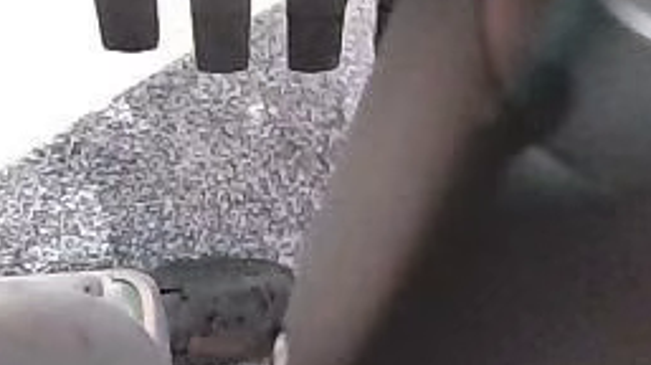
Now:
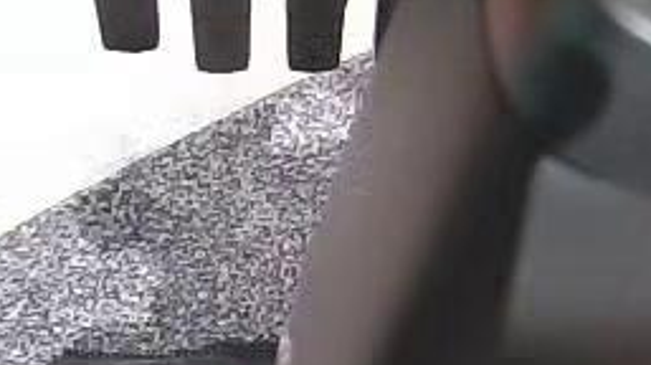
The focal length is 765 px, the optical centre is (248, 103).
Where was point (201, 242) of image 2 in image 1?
[147, 181]
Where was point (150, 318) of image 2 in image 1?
[108, 247]
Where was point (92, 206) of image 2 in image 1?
[48, 158]
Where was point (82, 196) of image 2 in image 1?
[40, 151]
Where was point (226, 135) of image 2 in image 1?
[159, 86]
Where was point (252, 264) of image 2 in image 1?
[192, 195]
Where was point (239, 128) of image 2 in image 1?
[170, 79]
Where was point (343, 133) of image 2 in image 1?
[261, 75]
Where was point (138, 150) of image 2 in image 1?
[83, 106]
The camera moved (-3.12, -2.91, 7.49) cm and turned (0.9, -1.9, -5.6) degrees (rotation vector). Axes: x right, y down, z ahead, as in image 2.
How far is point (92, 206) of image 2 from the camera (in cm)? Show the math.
Same point in image 1: (48, 158)
Lens distortion: small
With the camera's turn undone = (48, 158) rotated by (-0.9, 1.9, 5.6) degrees = (70, 151)
Shift in y = 151 − 206 = -55 px
Pixels from centre = 151 − 103 = 48 px
Depth = (focal length × move down − pixels from centre × move ahead) ÷ shift = (765 × (-2.91) − 48 × 7.49) ÷ (-55) = (-2226.15 − 359.52) ÷ (-55) = -2585.67 ÷ (-55) = 47.0 cm
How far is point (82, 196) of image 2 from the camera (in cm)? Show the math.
Same point in image 1: (40, 151)
Lens distortion: small
With the camera's turn undone = (40, 151) rotated by (-0.9, 1.9, 5.6) degrees = (63, 143)
Shift in y = 143 − 196 = -53 px
Pixels from centre = 143 − 103 = 40 px
Depth = (focal length × move down − pixels from centre × move ahead) ÷ shift = (765 × (-2.91) − 40 × 7.49) ÷ (-53) = (-2226.15 − 299.6) ÷ (-53) = -2525.75 ÷ (-53) = 47.7 cm
